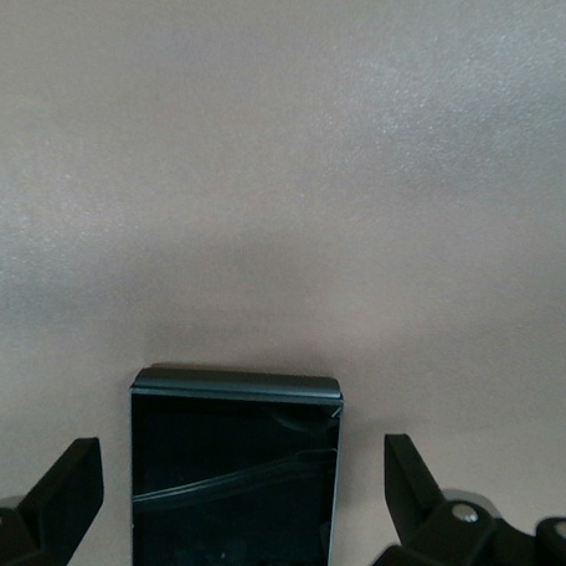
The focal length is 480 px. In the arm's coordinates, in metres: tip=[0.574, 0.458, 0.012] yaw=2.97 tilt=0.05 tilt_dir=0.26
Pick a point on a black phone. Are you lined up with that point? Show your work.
Black phone: at (235, 468)
Where the gripper would land: (243, 444)
Gap right in the picture ≈ -0.003 m
Gap up in the picture ≈ -0.008 m
Picture right, in the arm's axes = (cos(yaw), sin(yaw)) = (cos(2.97), sin(2.97)) = (-0.985, 0.171)
Picture up, in the arm's axes = (-sin(yaw), cos(yaw)) = (-0.171, -0.985)
Move = gap right * picture right + gap up * picture up = -0.003 * (-0.985, 0.171) + (-0.008) * (-0.171, -0.985) = (0.004, 0.007) m
New position = tip + move = (0.574, 0.458) + (0.004, 0.007) = (0.578, 0.465) m
Distance to move = sqrt(0.004^2 + 0.007^2) = 0.008 m
Lined up (within 0.02 m)? 0.008 < 0.02, so yes
